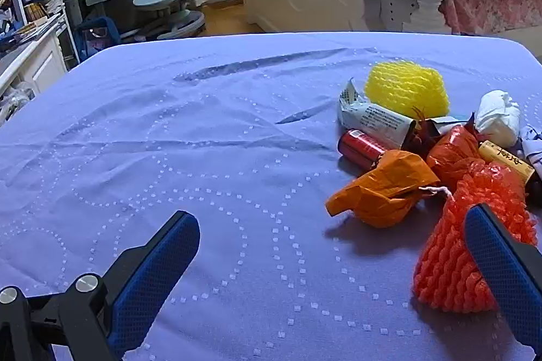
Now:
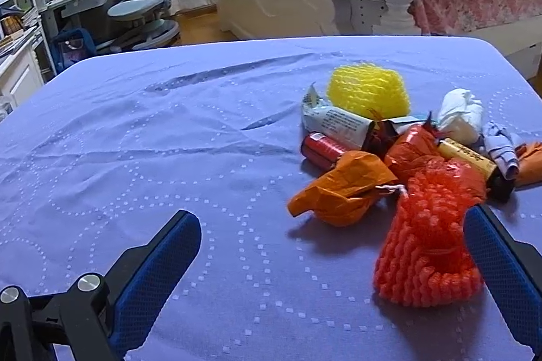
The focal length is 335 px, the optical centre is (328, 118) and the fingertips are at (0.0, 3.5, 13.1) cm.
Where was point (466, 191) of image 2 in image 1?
[514, 196]
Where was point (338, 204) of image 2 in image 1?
[380, 205]
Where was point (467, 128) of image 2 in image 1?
[506, 131]
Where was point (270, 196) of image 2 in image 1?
[306, 193]
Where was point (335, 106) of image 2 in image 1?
[375, 103]
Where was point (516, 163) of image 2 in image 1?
out of view
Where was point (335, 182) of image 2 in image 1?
[378, 182]
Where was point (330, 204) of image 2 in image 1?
[372, 204]
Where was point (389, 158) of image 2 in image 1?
[432, 159]
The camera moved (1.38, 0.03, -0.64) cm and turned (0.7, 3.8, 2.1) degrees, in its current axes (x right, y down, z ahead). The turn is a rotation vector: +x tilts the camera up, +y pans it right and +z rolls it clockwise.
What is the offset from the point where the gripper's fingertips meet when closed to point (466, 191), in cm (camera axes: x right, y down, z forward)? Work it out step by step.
Match in image 1: (514, 196)
Lens distortion: too large to triangulate
Depth ~ 15.7 cm
Right of the camera ~ 7.0 cm
Down from the camera ~ 3.7 cm
From the fingertips = (right, down, depth) - fingertips = (7.0, 3.7, 15.7) - (0.0, 3.5, 13.1) = (7.0, 0.2, 2.6) cm
Between the fingers? no
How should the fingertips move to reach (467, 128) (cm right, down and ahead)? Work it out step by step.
Match in image 1: (506, 131)
Lens distortion: too large to triangulate
Depth ~ 25.6 cm
Right of the camera ~ 11.3 cm
Down from the camera ~ 0.8 cm
From the fingertips = (right, down, depth) - fingertips = (11.3, 0.8, 25.6) - (0.0, 3.5, 13.1) = (11.3, -2.7, 12.5) cm
Between the fingers? no
